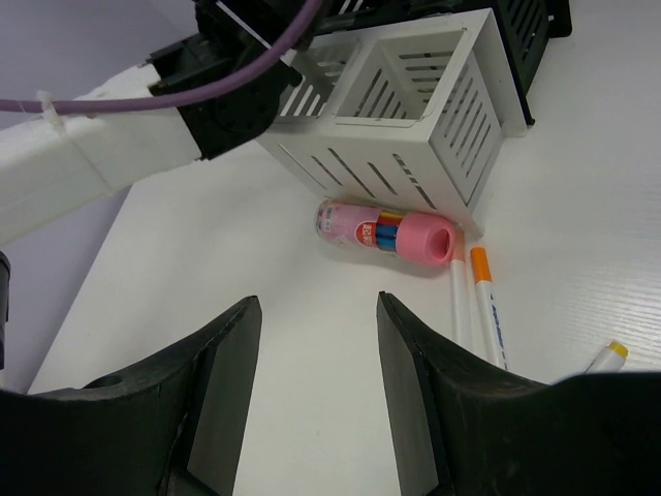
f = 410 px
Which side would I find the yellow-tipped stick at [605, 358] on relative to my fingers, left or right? Hmm, right.
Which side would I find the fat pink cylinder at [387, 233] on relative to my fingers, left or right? Hmm, right.
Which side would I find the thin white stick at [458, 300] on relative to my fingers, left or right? Hmm, right.
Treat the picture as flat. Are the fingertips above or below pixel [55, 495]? The fingertips appear above pixel [55, 495] in the picture.
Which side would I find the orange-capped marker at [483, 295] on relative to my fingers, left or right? Hmm, right.
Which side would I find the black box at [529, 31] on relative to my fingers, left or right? Hmm, right.
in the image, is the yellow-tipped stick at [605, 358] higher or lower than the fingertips In the image, the yellow-tipped stick at [605, 358] appears lower than the fingertips.
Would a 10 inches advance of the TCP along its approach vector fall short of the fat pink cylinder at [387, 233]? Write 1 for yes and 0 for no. 0
